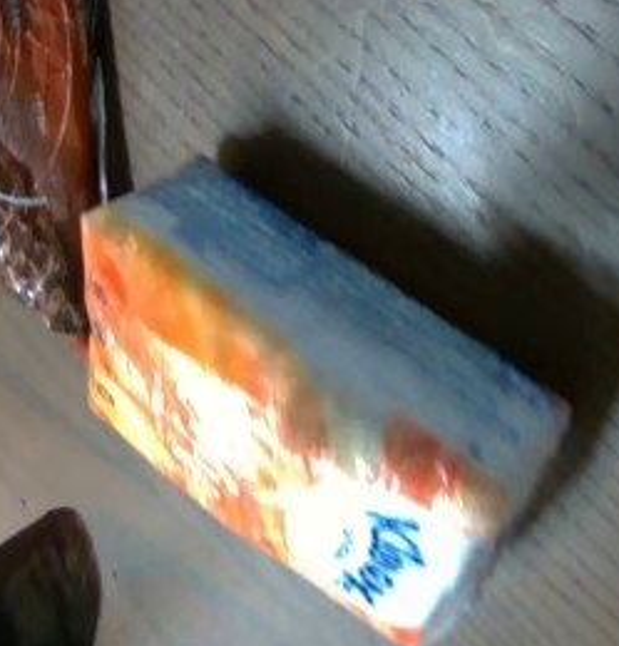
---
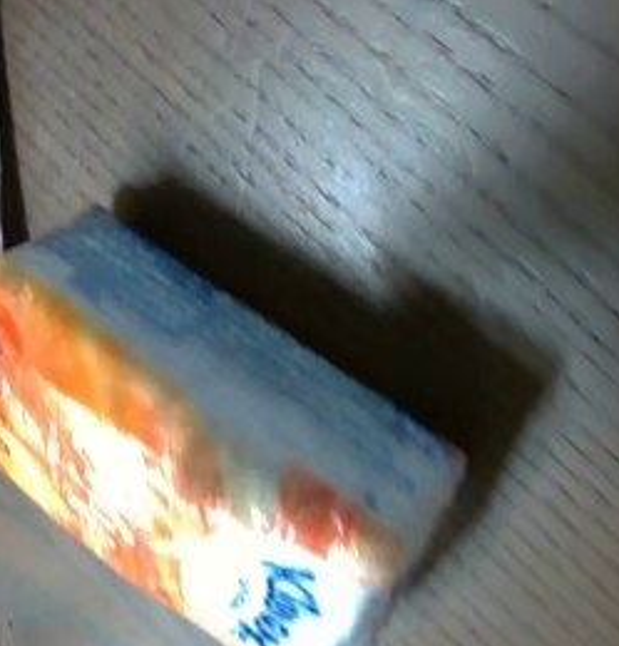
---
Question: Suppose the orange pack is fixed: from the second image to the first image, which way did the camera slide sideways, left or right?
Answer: Left

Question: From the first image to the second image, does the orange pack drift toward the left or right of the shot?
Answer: Left

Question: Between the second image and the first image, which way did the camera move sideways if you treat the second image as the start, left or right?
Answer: Left

